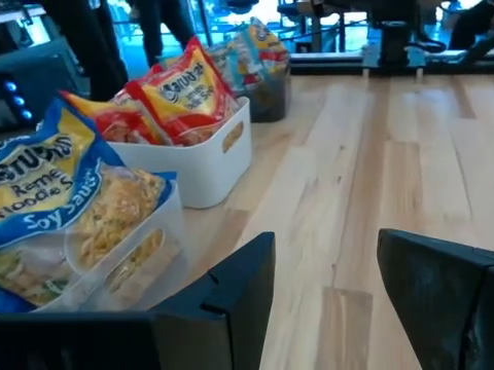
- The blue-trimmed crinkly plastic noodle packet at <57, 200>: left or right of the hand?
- Left
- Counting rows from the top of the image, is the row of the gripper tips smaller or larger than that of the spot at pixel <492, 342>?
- Smaller
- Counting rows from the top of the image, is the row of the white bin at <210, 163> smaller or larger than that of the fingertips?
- Smaller
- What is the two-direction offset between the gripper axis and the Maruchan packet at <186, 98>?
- Left 12.1cm, up 2.6cm
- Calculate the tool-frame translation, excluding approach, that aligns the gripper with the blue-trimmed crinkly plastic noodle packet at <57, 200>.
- Left 15.7cm, down 2.1cm
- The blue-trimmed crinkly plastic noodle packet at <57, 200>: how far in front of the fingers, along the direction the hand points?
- 9.1cm
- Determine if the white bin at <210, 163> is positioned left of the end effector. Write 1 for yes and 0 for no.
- 1
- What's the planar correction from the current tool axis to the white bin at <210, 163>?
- Left 9.6cm, down 3.7cm
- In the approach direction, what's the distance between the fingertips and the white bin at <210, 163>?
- 22.9cm
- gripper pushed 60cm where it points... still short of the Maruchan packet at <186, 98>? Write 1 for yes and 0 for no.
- 0
